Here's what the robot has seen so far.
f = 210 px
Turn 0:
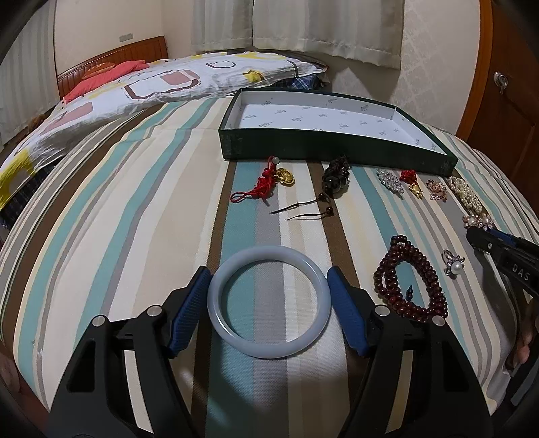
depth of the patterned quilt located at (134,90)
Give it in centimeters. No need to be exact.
46 centimeters.
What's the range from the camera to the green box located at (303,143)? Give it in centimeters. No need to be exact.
Approximately 20 centimeters.
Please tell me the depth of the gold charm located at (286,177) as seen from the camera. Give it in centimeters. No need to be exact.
Close to 19 centimeters.
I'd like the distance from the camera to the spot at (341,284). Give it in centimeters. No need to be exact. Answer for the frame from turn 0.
The camera is 10 centimeters from the spot at (341,284).
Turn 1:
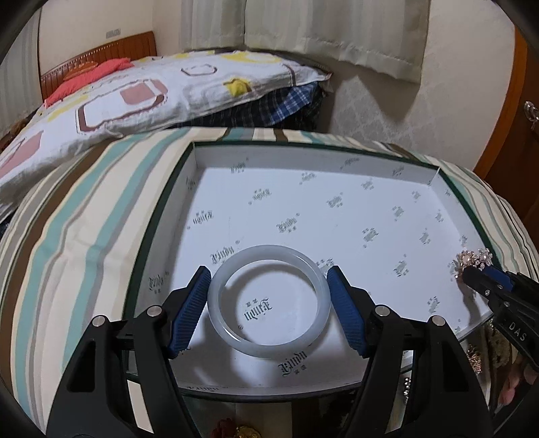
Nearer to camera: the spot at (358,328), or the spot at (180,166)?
It's the spot at (358,328).
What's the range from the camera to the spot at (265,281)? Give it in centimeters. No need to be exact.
Approximately 14 centimeters.
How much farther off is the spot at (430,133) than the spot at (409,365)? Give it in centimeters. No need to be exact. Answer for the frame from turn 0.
About 18 centimeters further away.
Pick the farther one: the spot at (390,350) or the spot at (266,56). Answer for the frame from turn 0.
The spot at (266,56), by depth.
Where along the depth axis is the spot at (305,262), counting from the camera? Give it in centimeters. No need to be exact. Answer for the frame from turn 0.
13 centimeters, roughly.
